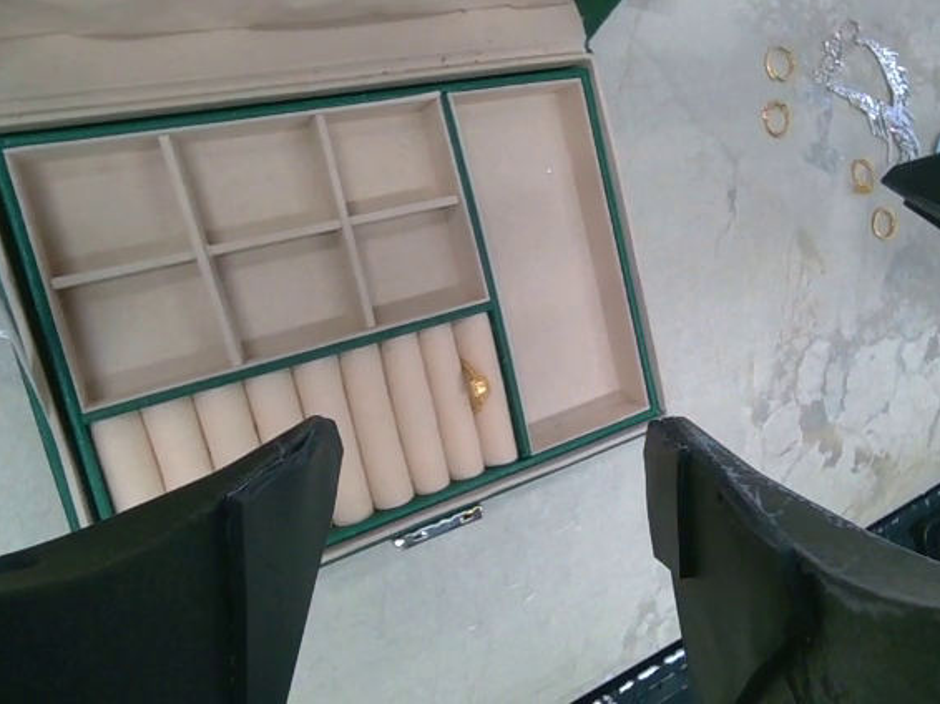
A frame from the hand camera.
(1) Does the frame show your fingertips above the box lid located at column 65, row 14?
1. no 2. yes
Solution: 1. no
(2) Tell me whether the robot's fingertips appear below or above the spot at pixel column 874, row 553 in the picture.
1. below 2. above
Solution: 2. above
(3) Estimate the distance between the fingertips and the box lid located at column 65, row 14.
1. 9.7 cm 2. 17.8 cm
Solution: 2. 17.8 cm
